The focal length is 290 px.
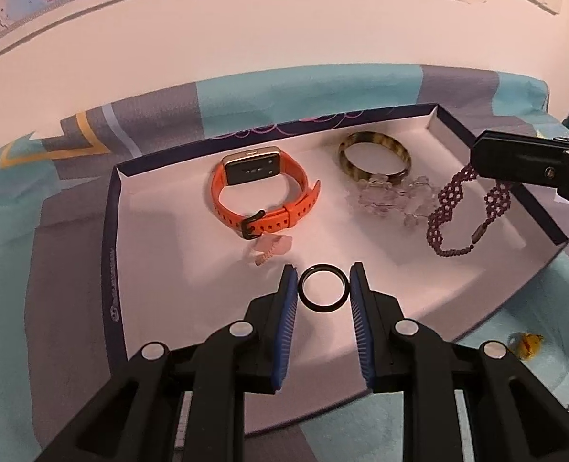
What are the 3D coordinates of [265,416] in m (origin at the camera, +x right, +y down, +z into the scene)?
(-0.012, 0.092, 0.124)

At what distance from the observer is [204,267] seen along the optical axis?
176 millimetres

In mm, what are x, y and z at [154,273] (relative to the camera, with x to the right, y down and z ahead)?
(-82, 28, 172)

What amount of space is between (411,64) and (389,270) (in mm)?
261

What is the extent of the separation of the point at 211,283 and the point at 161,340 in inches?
1.85

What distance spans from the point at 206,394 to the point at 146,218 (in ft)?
0.54

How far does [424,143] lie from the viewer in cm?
25.0

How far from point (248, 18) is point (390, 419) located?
0.31 m

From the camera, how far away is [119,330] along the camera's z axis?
12.9 centimetres

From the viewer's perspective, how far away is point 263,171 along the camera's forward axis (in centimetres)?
21.0

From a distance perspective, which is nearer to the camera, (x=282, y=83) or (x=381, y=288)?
(x=381, y=288)

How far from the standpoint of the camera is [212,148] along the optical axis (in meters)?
0.21

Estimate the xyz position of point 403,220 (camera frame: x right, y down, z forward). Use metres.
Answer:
(0.084, -0.006, 0.196)

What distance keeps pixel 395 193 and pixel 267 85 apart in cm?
15.5

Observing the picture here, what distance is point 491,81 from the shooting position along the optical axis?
31.4 cm

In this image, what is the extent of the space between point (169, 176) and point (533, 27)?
57.4cm

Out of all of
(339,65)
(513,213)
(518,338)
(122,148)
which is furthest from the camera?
(339,65)

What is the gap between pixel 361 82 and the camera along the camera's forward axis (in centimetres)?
27.2

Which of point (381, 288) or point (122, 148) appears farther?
point (122, 148)

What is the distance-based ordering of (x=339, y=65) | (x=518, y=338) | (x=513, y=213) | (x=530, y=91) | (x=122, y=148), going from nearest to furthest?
(x=518, y=338)
(x=513, y=213)
(x=122, y=148)
(x=339, y=65)
(x=530, y=91)

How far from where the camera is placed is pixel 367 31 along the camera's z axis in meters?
0.24

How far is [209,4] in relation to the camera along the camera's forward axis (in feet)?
0.62

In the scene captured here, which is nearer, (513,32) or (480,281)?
(480,281)
